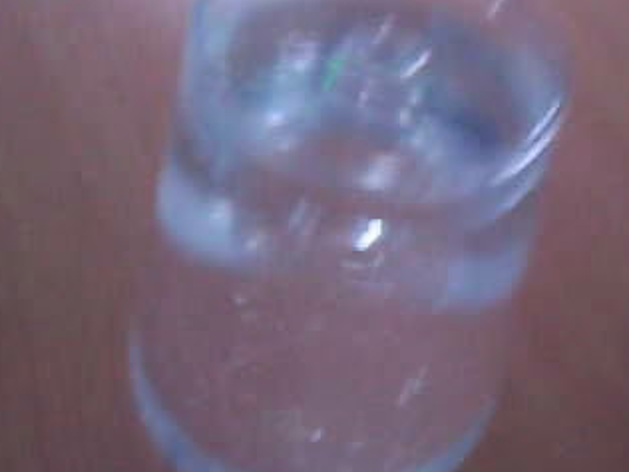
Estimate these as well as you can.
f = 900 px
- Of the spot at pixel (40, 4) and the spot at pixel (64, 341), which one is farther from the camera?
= spot at pixel (40, 4)
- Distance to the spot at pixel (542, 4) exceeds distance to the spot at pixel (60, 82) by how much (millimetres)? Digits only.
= 89
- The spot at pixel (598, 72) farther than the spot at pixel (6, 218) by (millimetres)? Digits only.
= 107
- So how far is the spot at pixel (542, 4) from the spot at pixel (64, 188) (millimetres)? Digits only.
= 296
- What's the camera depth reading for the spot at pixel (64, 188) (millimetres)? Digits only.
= 396
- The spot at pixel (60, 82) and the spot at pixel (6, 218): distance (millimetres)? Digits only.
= 82
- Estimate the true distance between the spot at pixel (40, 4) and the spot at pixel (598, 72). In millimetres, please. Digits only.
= 297
